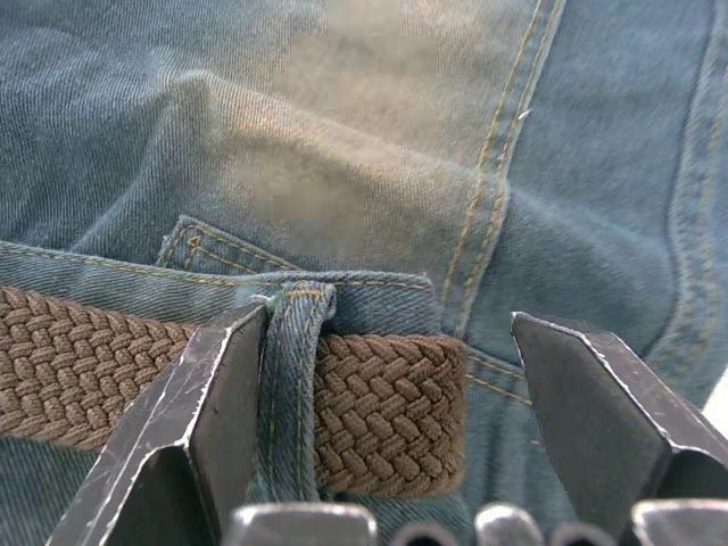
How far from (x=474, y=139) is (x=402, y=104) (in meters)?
0.028

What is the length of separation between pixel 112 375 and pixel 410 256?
0.084m

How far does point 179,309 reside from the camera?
0.114 m

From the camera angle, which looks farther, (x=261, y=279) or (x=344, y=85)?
(x=344, y=85)

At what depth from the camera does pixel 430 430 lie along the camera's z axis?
96 millimetres

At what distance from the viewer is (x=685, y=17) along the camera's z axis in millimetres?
170

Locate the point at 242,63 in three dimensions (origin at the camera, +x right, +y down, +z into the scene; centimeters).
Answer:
(-4.3, -7.4, 15.7)

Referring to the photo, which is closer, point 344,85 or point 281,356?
point 281,356

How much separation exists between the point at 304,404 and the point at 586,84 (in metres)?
0.149

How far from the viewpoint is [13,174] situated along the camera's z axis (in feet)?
0.428

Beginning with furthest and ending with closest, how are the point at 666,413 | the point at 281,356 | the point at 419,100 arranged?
1. the point at 419,100
2. the point at 281,356
3. the point at 666,413

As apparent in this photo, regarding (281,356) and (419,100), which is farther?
(419,100)

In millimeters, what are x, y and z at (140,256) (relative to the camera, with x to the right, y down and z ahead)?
(-64, -4, 127)

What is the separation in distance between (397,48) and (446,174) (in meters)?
0.057

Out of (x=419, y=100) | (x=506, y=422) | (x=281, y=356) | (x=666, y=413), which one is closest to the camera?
(x=666, y=413)

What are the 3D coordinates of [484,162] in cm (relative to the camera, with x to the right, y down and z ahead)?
(4.0, -3.6, 15.0)

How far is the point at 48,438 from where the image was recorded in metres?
0.096

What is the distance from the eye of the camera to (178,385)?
0.066 metres

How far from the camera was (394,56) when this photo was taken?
16.1cm

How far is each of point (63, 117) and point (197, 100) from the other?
41mm

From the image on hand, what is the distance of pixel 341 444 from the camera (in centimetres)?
9.4

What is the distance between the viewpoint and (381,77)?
159 millimetres

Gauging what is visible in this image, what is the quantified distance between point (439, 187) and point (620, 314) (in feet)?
0.217
